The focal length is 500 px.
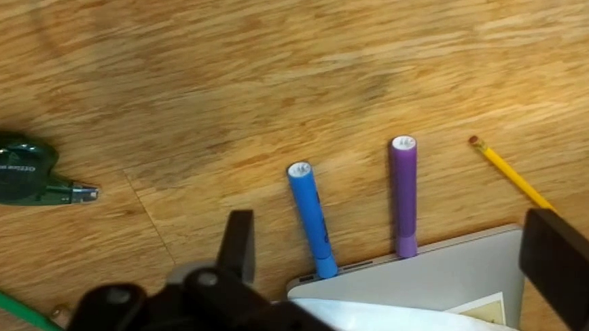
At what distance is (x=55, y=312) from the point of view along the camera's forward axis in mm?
423

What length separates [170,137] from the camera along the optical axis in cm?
34.2

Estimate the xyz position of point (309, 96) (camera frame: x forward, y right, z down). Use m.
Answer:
(0.335, 0.010, -0.047)

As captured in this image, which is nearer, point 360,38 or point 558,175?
point 360,38

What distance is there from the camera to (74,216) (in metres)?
0.37

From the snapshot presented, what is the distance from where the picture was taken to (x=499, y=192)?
0.41m

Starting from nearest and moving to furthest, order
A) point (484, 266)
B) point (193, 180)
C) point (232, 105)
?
point (232, 105) → point (193, 180) → point (484, 266)

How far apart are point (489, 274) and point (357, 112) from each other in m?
0.21

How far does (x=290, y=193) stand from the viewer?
38.4cm

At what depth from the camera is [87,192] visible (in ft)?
1.15

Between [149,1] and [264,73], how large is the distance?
0.265ft

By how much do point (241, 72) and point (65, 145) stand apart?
13.0 centimetres

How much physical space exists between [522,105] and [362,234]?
0.16 meters

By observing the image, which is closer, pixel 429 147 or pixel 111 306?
pixel 111 306

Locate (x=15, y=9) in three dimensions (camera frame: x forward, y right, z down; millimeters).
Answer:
(282, -158, -88)

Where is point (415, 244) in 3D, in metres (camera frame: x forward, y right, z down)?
(0.415, 0.101, 0.066)

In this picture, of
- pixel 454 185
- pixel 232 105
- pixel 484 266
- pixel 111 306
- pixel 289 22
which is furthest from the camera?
pixel 484 266

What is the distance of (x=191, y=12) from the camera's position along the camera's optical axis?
0.964 feet

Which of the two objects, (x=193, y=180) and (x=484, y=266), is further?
(x=484, y=266)

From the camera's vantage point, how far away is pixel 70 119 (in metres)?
0.33

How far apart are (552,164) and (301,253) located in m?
0.22

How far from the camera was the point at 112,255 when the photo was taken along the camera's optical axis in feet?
1.31

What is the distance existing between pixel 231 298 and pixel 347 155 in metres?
0.27
